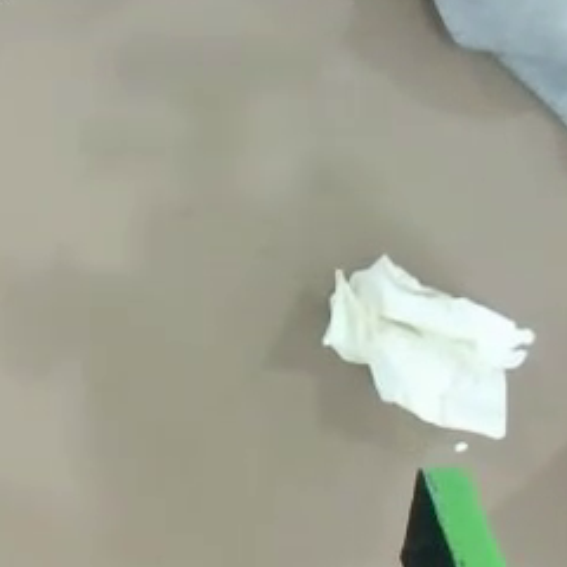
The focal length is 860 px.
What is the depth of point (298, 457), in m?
0.351
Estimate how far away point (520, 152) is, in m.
0.339
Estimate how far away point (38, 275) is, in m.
0.339
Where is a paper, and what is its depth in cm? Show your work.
Position in the image: (438, 350)
Edge pixels: (331, 301), (506, 390)
Span in the image = √((506 − 331)² + (390 − 301)²) = 196 px
True span ≈ 7.8 cm
Depth = focal length × true span ÷ span in the image = 860 × 7.8 ÷ 196 = 34.2 cm
